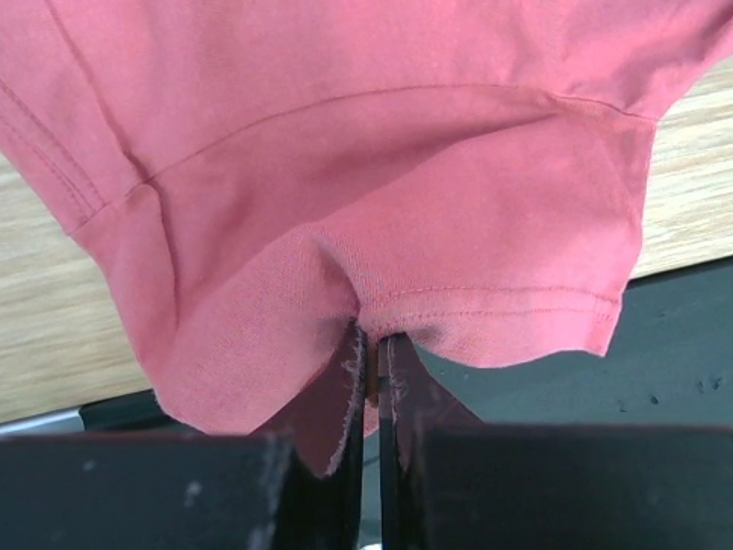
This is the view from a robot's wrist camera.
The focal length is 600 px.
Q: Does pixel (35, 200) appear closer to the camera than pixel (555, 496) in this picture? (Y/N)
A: N.
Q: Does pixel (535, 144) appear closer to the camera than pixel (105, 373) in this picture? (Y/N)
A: Y.
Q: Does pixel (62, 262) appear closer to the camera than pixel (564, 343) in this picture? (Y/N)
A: N.
